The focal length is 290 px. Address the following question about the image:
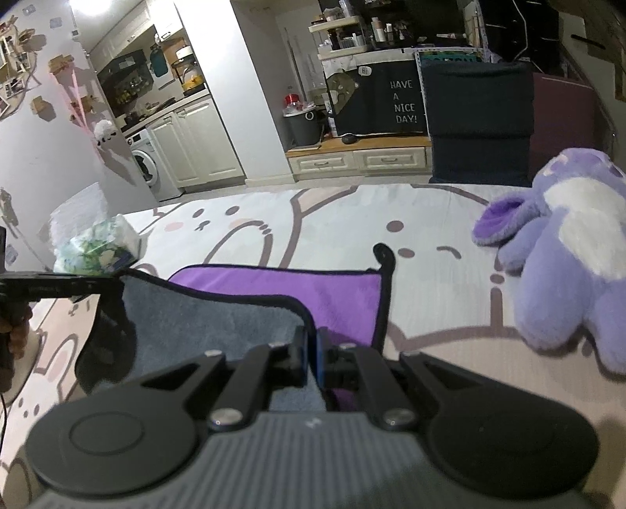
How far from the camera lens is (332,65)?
1.54 metres

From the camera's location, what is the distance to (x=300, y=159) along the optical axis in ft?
6.70

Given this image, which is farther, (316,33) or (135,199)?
(316,33)

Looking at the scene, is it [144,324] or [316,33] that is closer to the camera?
[144,324]

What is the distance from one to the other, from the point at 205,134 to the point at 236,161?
0.36 meters

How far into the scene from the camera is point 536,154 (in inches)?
43.99

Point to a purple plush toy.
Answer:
(567, 266)

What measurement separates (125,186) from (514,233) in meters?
1.29

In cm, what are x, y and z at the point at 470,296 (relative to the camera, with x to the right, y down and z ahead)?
(13.5, 2.6, 22.3)

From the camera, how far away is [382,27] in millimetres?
1262

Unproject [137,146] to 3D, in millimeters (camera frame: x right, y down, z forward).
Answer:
(-1767, -1205, 2364)

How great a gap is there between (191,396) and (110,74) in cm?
332.6

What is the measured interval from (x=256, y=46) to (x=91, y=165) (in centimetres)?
141.0

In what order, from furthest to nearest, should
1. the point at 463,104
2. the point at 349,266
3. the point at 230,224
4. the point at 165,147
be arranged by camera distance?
the point at 165,147 > the point at 463,104 > the point at 230,224 > the point at 349,266

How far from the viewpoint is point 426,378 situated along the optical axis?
7.1 centimetres

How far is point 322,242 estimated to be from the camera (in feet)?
1.09

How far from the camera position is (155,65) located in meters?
2.15

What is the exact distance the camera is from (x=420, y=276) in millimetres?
256
